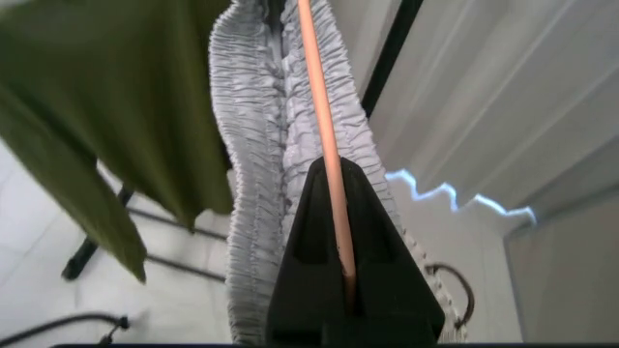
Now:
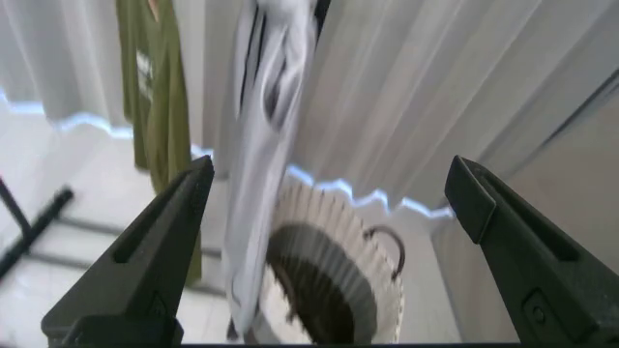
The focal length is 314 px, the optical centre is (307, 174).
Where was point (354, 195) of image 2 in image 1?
[418, 187]
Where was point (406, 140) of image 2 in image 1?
[488, 135]
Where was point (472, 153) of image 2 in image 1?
[573, 154]
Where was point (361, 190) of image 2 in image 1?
[426, 183]
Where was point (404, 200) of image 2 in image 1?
[477, 196]
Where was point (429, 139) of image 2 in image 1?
[518, 136]
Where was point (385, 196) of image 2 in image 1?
[454, 190]
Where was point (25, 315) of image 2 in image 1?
[102, 298]
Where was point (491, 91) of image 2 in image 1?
out of view
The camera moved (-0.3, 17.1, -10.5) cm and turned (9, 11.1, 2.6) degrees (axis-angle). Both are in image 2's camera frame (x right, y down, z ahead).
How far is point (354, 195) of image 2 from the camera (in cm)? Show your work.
Same point in image 1: (418, 187)
Lens distortion: small
With the camera's turn undone = (418, 187) rotated by (-9, -11.1, -2.6) degrees = (356, 232)
Shift in y = 232 - 195 = 37 px
Pixels from centre = 232 - 174 = 58 px
Depth = (focal length × move down - pixels from centre × move ahead) / shift = (314 × 17.1 - 58 × (-10.5)) / 37 = (5369.4 - (-609)) / 37 = 5978.4 / 37 = 161.6 cm
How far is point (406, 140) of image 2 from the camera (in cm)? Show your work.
Same point in image 1: (488, 135)
Lens distortion: small
With the camera's turn undone = (488, 135) rotated by (-9, -11.1, -2.6) degrees = (412, 180)
Shift in y = 180 - 140 = 40 px
Pixels from centre = 180 - 174 = 6 px
Depth = (focal length × move down - pixels from centre × move ahead) / shift = (314 × 17.1 - 6 × (-10.5)) / 40 = (5369.4 - (-63)) / 40 = 5432.4 / 40 = 135.8 cm
